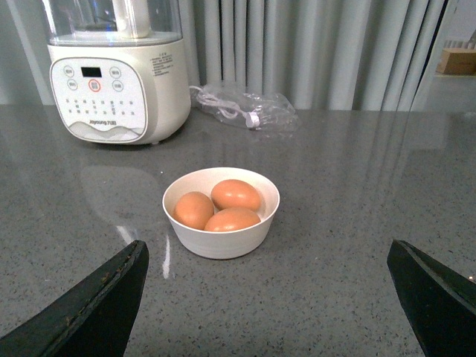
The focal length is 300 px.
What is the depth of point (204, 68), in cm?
70.3
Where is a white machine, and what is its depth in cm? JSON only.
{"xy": [117, 71], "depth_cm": 42.7}
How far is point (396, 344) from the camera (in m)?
0.22
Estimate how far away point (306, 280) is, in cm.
27.0
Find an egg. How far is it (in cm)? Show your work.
Location: (233, 219)
Opposite edges: (206, 222), (257, 215)
Apparent size = √((257 − 206)² + (222 − 215)²) = 51 px
Actual size ≈ 5.0 cm
Depth = focal length × actual size / apparent size = 300 × 5.0 / 51 = 29.4 cm
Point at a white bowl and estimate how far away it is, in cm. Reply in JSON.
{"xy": [236, 243], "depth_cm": 27.1}
